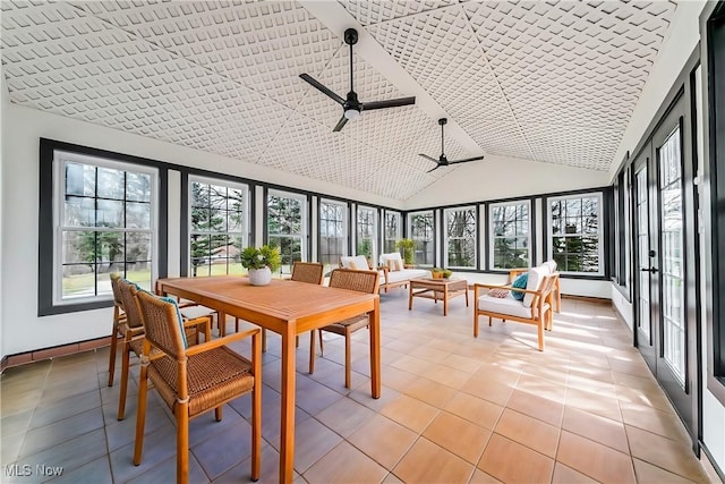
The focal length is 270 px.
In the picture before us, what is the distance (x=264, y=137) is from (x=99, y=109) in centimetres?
179

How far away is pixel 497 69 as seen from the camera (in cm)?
290

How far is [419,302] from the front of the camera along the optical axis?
17.6 ft

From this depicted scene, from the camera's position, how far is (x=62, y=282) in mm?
2975

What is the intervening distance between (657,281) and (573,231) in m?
4.01

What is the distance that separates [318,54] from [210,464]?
3.49 m

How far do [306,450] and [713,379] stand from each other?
2083 millimetres

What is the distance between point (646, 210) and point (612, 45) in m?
1.53

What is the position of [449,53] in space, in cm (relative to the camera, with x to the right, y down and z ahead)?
(89, -193, 282)

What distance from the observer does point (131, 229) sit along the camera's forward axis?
11.2 feet

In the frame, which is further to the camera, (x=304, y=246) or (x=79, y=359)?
(x=304, y=246)

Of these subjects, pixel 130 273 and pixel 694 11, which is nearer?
pixel 694 11

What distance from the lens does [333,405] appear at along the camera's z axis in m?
1.97

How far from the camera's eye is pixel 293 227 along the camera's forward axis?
5363 millimetres

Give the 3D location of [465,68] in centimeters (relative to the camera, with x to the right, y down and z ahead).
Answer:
(113, -190, 302)

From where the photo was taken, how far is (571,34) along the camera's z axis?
7.38 feet

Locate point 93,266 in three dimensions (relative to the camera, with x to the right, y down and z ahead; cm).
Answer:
(-313, 29, 319)

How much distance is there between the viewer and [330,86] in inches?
133

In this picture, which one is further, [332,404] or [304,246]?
[304,246]

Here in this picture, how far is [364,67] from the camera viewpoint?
10.5 ft

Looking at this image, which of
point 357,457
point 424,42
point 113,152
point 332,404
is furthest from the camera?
point 113,152

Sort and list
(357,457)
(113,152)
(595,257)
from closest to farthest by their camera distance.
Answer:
1. (357,457)
2. (113,152)
3. (595,257)

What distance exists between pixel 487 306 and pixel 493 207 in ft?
13.4
